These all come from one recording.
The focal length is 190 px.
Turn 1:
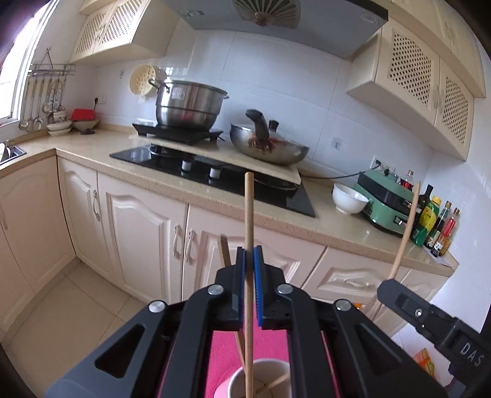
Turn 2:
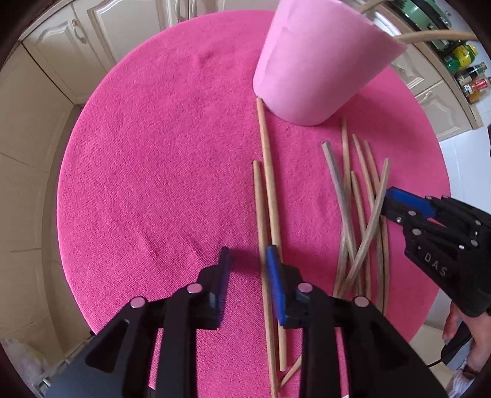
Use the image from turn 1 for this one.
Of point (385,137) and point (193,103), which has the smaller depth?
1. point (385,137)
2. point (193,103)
2
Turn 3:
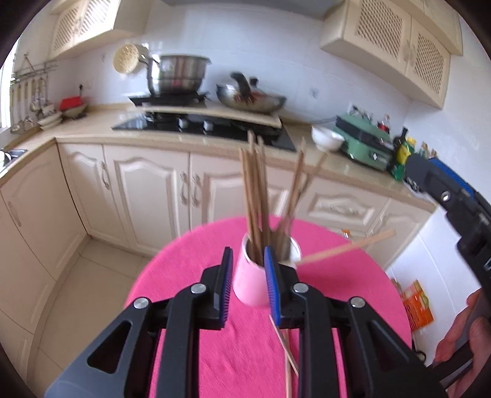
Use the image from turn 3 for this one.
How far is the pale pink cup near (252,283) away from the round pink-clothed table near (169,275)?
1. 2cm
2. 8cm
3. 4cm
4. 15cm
4
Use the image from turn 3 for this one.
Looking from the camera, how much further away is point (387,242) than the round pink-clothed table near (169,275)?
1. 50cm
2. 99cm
1
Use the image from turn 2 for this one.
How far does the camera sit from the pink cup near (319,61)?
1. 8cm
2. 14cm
1
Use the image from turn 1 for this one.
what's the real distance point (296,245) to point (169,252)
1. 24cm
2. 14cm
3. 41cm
3
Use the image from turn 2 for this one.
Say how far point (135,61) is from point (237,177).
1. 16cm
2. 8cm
1
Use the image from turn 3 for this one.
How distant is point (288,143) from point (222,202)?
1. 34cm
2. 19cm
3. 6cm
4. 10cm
1
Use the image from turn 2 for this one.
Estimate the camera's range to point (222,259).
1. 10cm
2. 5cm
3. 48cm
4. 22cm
1
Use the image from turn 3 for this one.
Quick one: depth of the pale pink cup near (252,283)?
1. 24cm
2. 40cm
1
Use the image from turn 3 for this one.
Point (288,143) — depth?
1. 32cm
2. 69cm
2
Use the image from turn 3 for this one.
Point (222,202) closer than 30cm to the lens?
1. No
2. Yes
1
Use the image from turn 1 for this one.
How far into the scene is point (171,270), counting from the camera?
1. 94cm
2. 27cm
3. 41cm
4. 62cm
4
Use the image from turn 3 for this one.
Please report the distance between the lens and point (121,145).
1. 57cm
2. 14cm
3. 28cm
1
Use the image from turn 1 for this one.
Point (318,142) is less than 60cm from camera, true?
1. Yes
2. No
2
